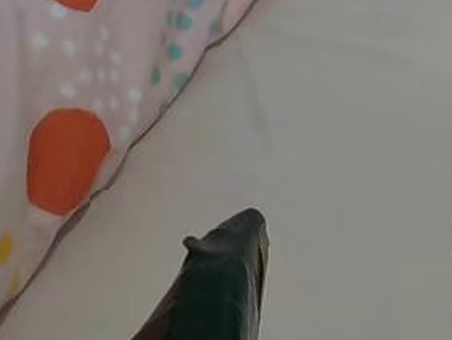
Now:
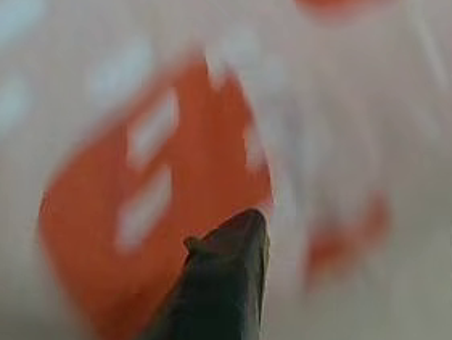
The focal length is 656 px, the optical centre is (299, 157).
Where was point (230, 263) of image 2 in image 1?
on the gripper
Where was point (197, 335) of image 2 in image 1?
on the gripper
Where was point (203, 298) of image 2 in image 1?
on the gripper
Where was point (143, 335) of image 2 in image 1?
on the gripper
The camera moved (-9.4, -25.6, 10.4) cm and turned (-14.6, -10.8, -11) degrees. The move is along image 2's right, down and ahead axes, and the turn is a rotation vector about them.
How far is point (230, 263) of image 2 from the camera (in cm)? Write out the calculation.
Match in image 1: it moves with the camera, so can't triangulate
Estimated depth ≈ 8.3 cm
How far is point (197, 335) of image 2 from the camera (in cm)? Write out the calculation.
Match in image 1: it moves with the camera, so can't triangulate
Estimated depth ≈ 7.1 cm
